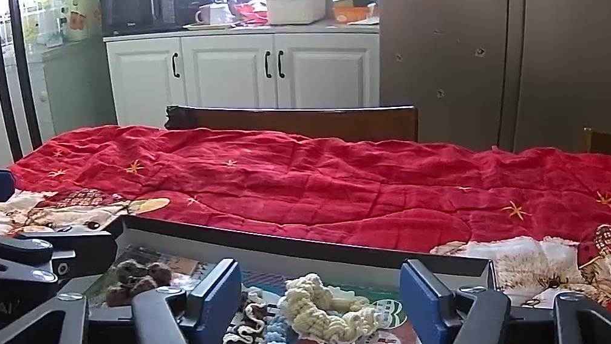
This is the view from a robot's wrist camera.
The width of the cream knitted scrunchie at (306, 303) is 2.3 inches.
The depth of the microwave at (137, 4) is 74.8 inches.
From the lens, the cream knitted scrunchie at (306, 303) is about 10.5 inches away.
